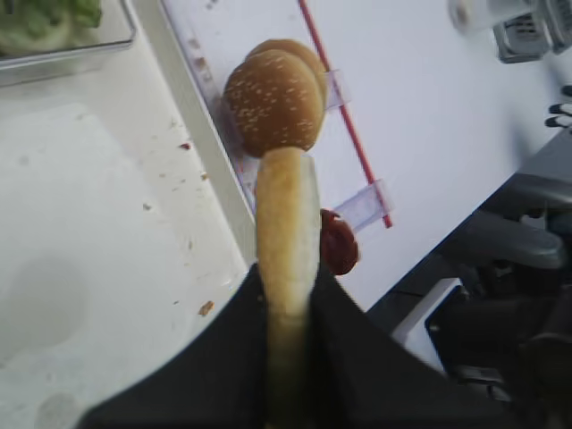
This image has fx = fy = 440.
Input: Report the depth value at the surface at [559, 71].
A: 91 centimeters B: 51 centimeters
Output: A
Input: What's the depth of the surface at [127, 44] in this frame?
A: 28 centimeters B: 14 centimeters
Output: A
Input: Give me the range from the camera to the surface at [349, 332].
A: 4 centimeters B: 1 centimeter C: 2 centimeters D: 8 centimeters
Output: D
